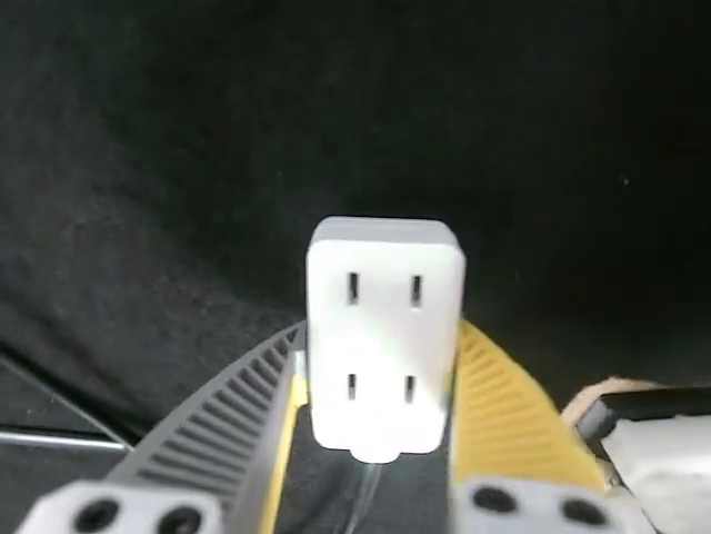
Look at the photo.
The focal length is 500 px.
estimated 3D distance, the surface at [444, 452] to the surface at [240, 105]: 0.117m
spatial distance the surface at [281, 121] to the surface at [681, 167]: 0.094m
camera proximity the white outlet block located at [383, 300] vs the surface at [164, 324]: The white outlet block located at [383, 300]
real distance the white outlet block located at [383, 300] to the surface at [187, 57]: 0.068m
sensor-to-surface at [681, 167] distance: 0.118m
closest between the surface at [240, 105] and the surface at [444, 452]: The surface at [240, 105]
